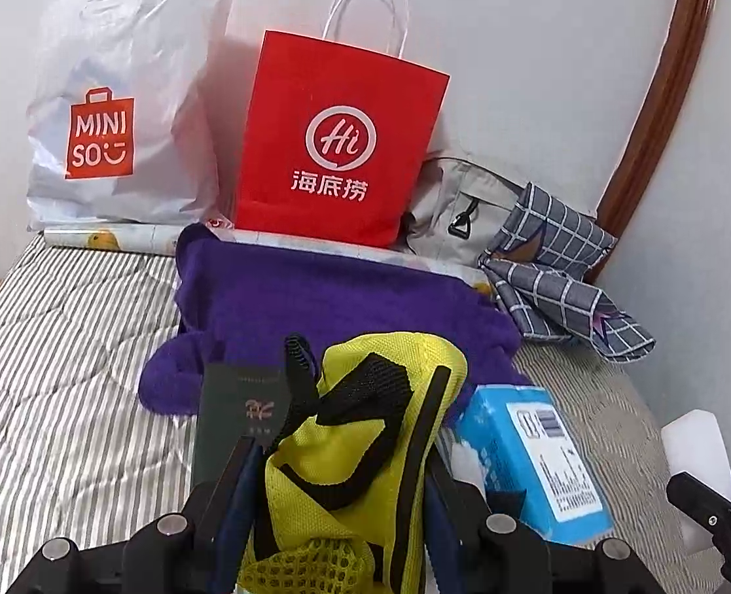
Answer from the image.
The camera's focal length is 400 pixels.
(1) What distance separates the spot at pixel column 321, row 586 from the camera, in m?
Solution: Its depth is about 0.084 m.
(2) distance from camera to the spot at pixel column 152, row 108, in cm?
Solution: Roughly 34.4 cm.
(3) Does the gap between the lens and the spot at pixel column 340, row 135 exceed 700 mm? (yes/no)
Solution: no
